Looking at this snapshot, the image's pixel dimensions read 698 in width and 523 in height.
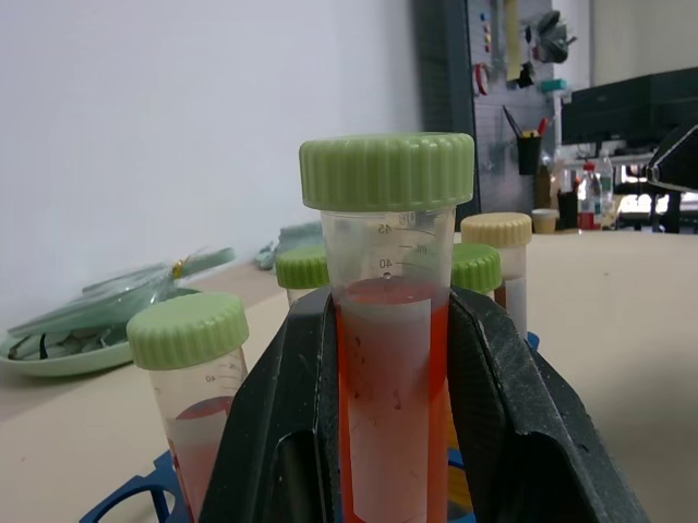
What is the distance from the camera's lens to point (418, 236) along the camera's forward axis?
79 mm

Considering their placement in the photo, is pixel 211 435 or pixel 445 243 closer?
pixel 445 243

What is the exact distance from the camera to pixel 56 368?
360 millimetres

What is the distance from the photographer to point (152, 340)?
0.384ft

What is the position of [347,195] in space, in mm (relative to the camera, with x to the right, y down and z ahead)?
(0, -12, 74)

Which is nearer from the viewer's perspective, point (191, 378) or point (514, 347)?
point (514, 347)

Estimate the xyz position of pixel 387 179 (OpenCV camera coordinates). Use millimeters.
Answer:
(6, -14, 71)

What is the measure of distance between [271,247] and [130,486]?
634 mm

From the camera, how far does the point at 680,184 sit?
14.5 cm

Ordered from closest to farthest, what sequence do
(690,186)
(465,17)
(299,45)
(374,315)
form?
(374,315) → (690,186) → (299,45) → (465,17)

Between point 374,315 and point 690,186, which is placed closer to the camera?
point 374,315

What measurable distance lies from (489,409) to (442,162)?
0.040 m

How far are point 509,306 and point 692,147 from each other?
99mm

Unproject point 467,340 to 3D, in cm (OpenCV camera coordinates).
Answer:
(2.1, 1.4, 7.7)

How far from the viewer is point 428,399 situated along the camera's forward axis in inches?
3.49

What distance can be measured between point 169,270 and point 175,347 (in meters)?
0.366

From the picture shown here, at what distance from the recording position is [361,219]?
0.255 ft

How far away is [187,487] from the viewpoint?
0.437ft

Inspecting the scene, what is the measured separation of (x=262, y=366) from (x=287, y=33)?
84.2 centimetres

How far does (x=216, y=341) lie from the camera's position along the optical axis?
0.121 m

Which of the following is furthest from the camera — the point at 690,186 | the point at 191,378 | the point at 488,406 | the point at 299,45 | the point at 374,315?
the point at 299,45

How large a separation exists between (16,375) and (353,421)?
1.441ft

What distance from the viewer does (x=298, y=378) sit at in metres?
0.066
